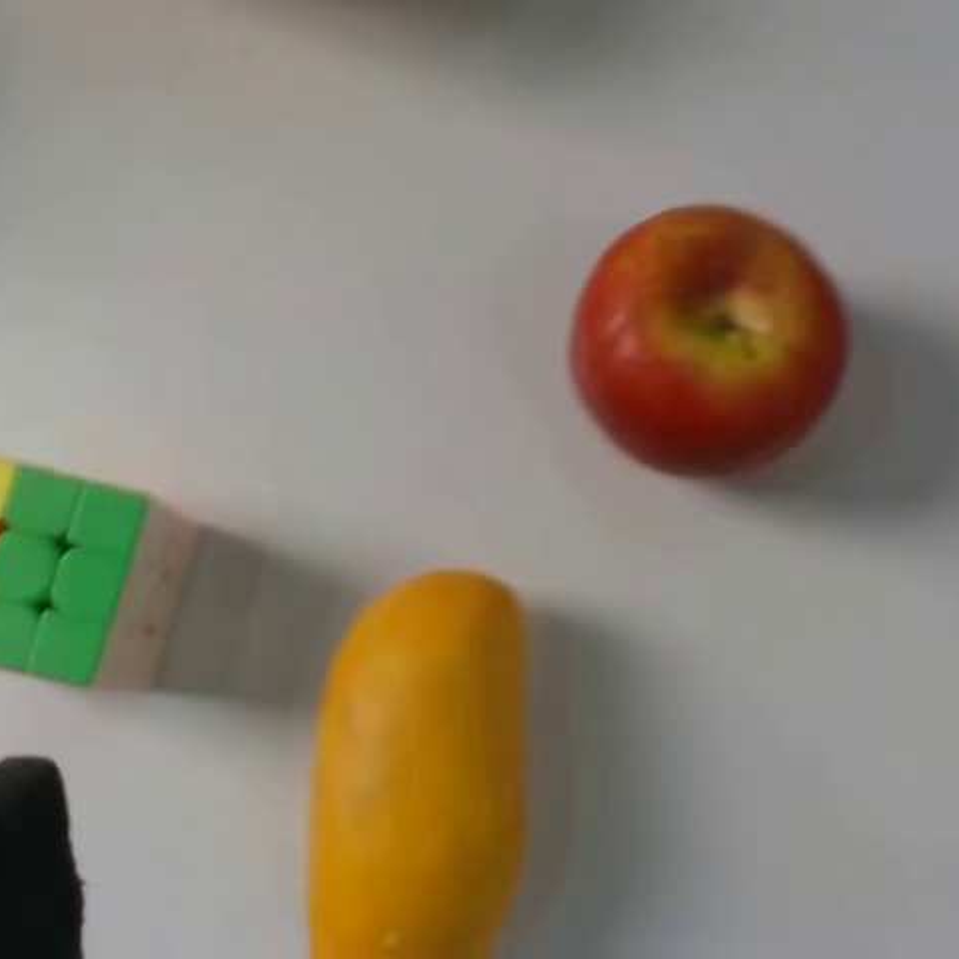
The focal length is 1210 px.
<question>After a 12 cm push forward along its pointing axis, is the end effector still shy of the apple? Return a boolean.</question>
<answer>true</answer>
<question>Distance from the jaw tips to the cube along the approach axis? I need it in centimeters.</question>
<answer>about 21.2 cm</answer>
<question>Gripper aimed at the apple, within 5 cm? Return a boolean.</question>
<answer>false</answer>
<question>Based on this wrist cam shot, is the cube left of where the TCP is now? Return a boolean.</question>
<answer>true</answer>
